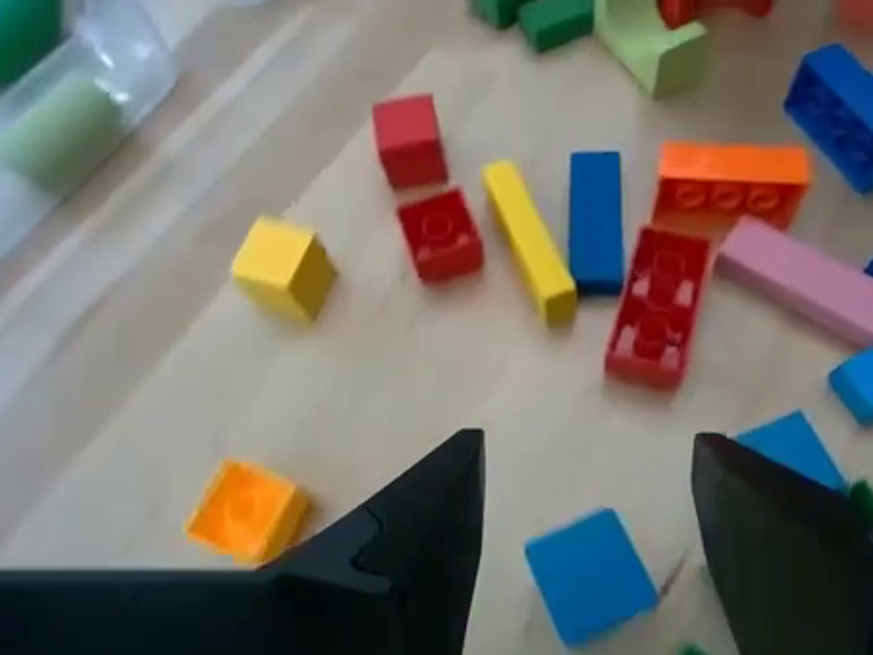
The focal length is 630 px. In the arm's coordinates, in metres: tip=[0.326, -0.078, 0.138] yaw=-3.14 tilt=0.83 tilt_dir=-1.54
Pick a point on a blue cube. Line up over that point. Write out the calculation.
Blue cube: at (590, 575)
Spot straight below the gripper: (559, 548)
Gap right in the image ~ 0.009 m
Gap up in the image ~ -0.007 m
Image right, in the arm's axes = (cos(yaw), sin(yaw)) = (cos(-3.14), sin(-3.14)) = (-1.000, -0.002)
Image up, in the arm's axes = (-sin(yaw), cos(yaw)) = (0.002, -1.000)
Move = gap right * image right + gap up * image up = 0.009 * (-1.000, -0.002) + (-0.007) * (0.002, -1.000) = (-0.009, 0.007) m
Target = tip + move = (0.326, -0.078) + (-0.009, 0.007) = (0.317, -0.071) m
Distance to move = sqrt((-0.009)**2 + 0.007**2) = 0.011 m
Already lined up (within 0.02 m)? 0.011 < 0.02, so yes
